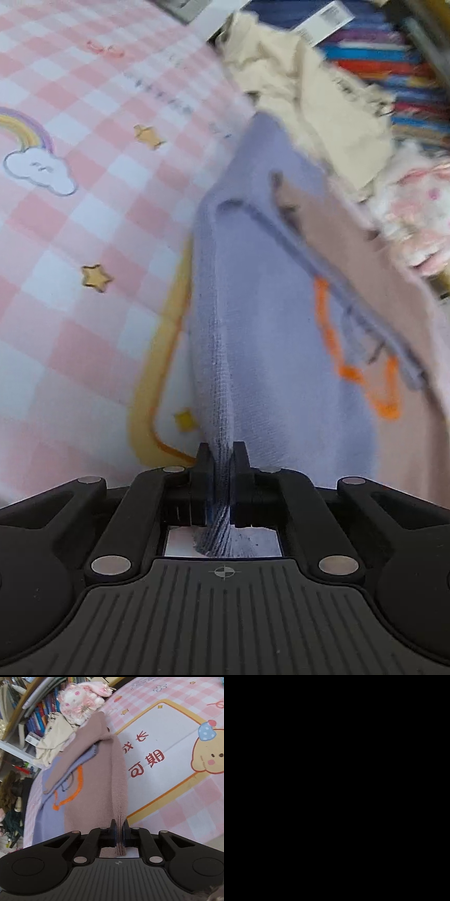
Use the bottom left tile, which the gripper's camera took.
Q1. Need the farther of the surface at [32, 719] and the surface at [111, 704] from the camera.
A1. the surface at [32, 719]

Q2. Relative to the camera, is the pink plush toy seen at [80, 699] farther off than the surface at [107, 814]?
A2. yes

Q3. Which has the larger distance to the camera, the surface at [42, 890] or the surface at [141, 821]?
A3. the surface at [141, 821]

